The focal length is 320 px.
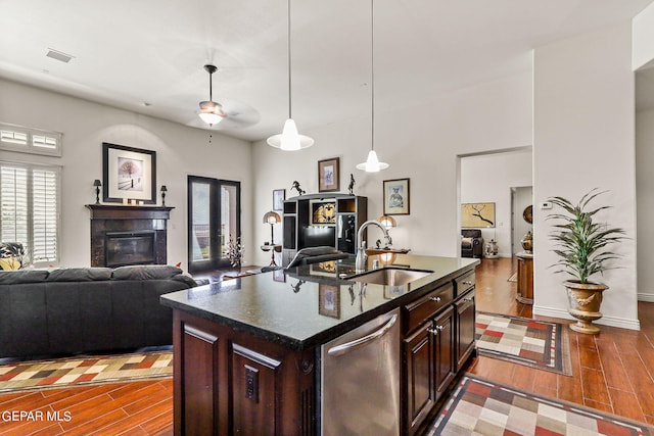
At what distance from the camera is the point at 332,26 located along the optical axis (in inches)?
138

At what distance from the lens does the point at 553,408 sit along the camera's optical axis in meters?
2.04

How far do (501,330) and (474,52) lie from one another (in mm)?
3418

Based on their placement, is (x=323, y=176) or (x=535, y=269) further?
(x=323, y=176)

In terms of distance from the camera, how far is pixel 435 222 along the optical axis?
18.3ft

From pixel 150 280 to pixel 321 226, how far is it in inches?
171

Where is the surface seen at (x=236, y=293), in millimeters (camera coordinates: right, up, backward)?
(-458, -383, -1607)

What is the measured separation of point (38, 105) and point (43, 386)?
4.87 meters

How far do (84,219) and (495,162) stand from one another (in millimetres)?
10913

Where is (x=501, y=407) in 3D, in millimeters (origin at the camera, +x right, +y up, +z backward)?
(1130, -1233, -2061)

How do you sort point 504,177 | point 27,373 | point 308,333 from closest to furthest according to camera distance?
point 308,333
point 27,373
point 504,177

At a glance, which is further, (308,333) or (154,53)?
(154,53)

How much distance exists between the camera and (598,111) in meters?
3.64

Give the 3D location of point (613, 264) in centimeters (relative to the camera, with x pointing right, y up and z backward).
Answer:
(319, -52, -353)

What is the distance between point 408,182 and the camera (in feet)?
19.4

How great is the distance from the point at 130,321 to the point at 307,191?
16.6 feet

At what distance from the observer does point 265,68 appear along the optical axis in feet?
14.7

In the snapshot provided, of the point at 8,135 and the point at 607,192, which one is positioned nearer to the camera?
the point at 607,192

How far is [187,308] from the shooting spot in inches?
55.3

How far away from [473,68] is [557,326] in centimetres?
353

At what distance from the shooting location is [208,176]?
7.58 metres

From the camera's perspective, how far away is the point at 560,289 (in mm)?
3871

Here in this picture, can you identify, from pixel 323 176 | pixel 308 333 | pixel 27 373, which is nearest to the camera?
pixel 308 333
